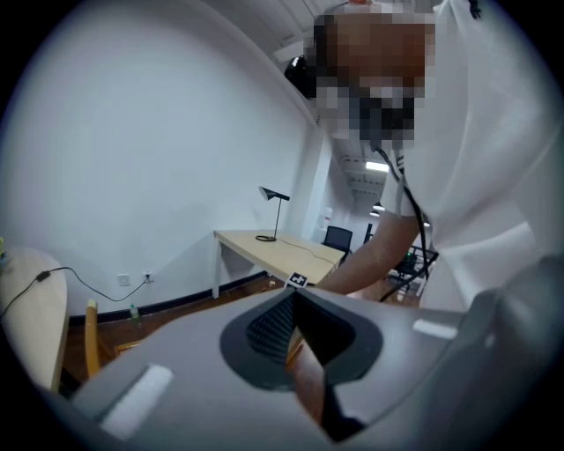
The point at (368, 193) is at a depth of 4512 mm.
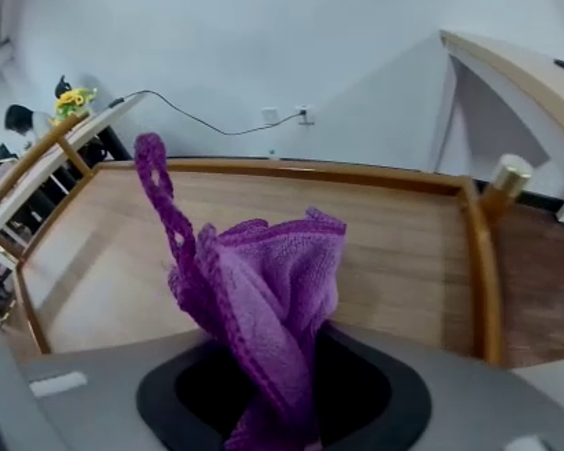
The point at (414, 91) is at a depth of 604 mm.
